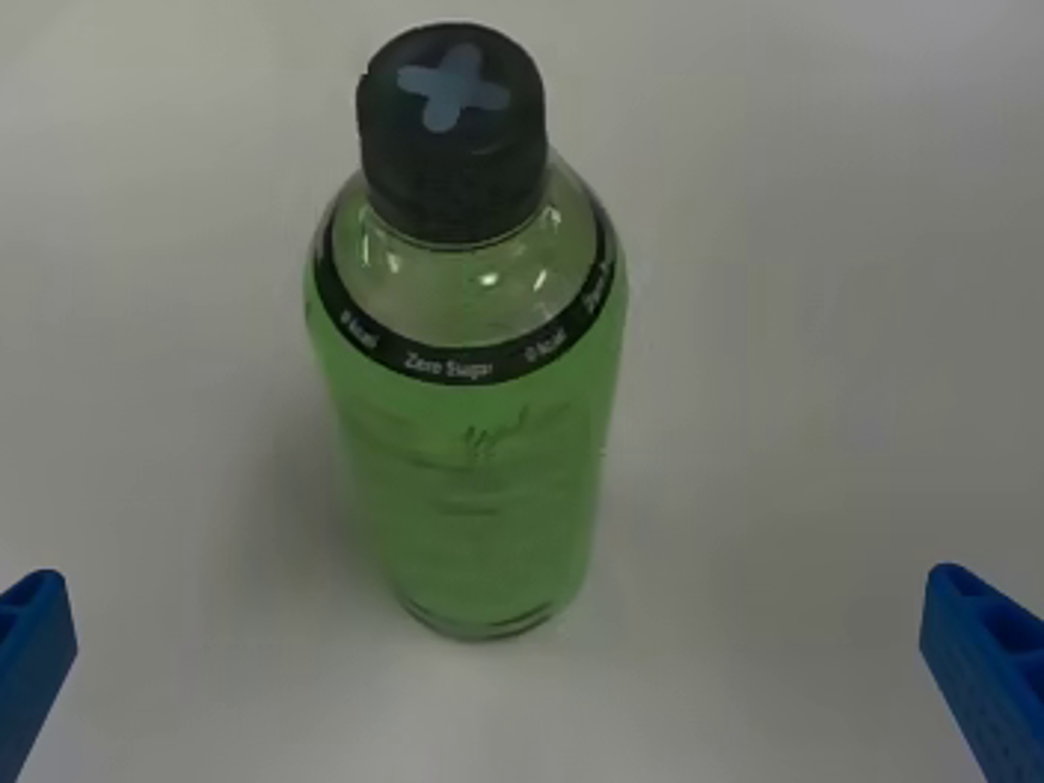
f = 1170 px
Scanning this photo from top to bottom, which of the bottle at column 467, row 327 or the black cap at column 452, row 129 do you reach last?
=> the bottle
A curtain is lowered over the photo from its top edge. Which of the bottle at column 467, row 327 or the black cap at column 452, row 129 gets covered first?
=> the black cap
